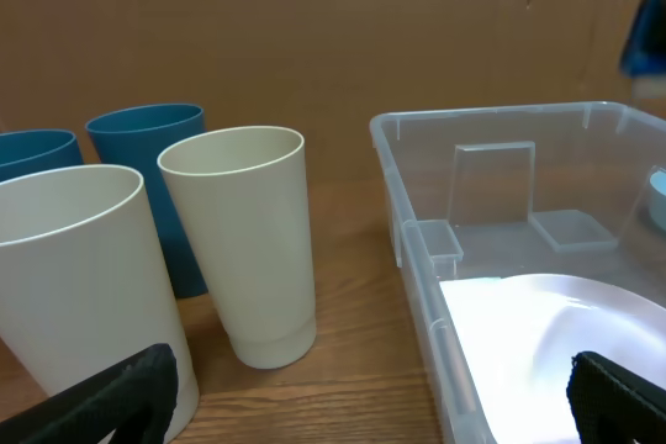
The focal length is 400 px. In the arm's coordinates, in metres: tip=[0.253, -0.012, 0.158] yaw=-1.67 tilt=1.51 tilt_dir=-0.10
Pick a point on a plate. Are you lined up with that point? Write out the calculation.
Plate: at (529, 318)
Going straight down, the gripper lands: below the image
Offset right in the image ≈ 0.119 m
Offset up in the image ≈ 0.175 m
Image right, in the arm's axes = (cos(yaw), sin(yaw)) = (cos(-1.67), sin(-1.67)) = (-0.099, -0.995)
Image up, in the arm's axes = (-sin(yaw), cos(yaw)) = (0.995, -0.099)
Move = offset right × image right + offset up × image up = 0.119 × (-0.099, -0.995) + 0.175 × (0.995, -0.099) = (0.162, -0.136) m
New position = tip + move = (0.253, -0.012) + (0.162, -0.136) = (0.415, -0.148) m
Length of the move = √(0.162² + (-0.136)²) = 0.212 m
Lined up (within 0.02 m)? 0.212 ≥ 0.02, so no
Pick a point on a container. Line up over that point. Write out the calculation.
Container: at (521, 193)
Going straight down, the gripper lands: below the image
Offset right in the image ≈ 0.166 m
Offset up in the image ≈ 0.362 m
Image right, in the arm's axes = (cos(yaw), sin(yaw)) = (cos(-1.67), sin(-1.67)) = (-0.099, -0.995)
Image up, in the arm's axes = (-sin(yaw), cos(yaw)) = (0.995, -0.099)
Move = offset right × image right + offset up × image up = 0.166 × (-0.099, -0.995) + 0.362 × (0.995, -0.099) = (0.344, -0.201) m
New position = tip + move = (0.253, -0.012) + (0.344, -0.201) = (0.597, -0.213) m
Length of the move = √(0.344² + (-0.201)²) = 0.398 m
Lined up before moving (within 0.02 m)? 0.398 ≥ 0.02, so no
